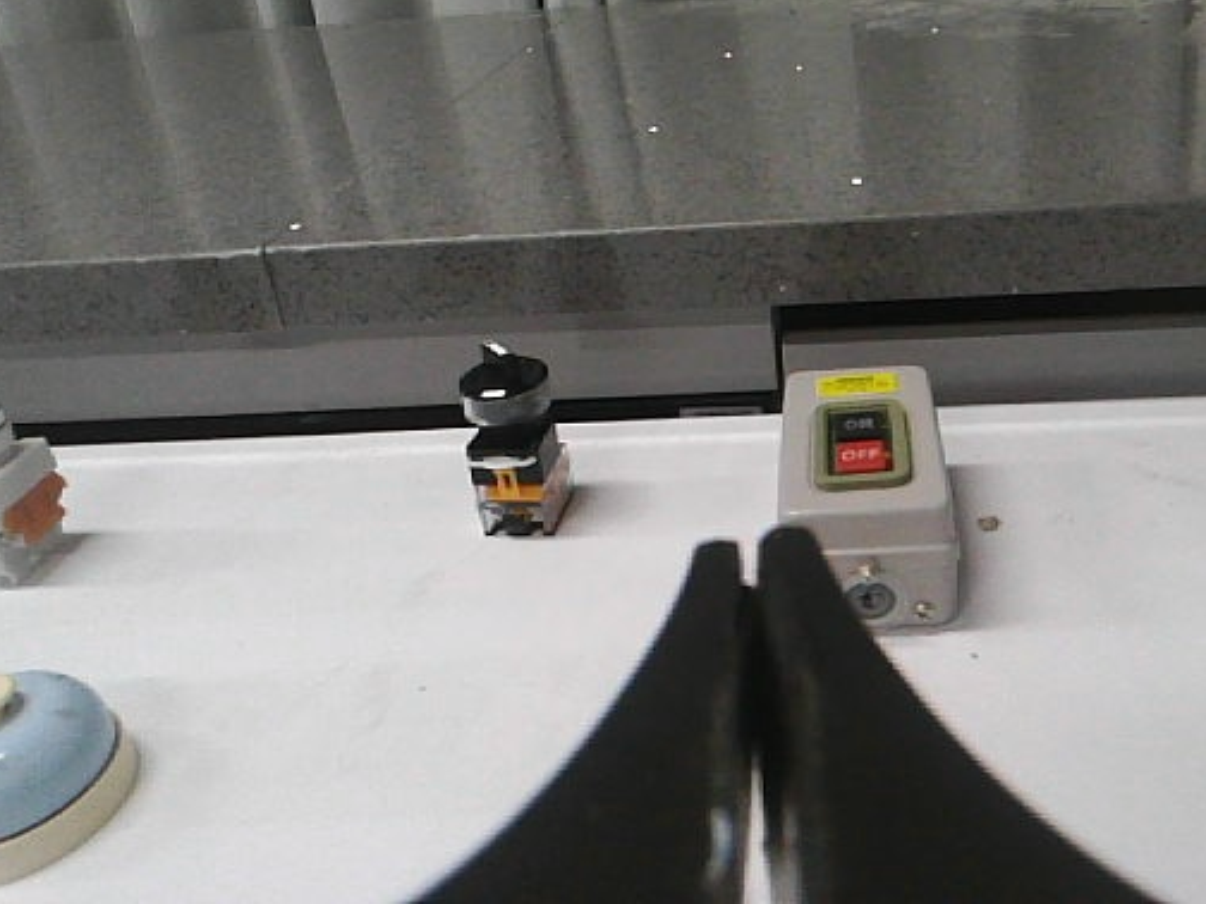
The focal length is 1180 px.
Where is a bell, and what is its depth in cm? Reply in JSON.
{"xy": [39, 773], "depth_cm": 33.7}
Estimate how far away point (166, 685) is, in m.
0.408
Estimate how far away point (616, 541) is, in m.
0.462
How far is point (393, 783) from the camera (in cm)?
35.8
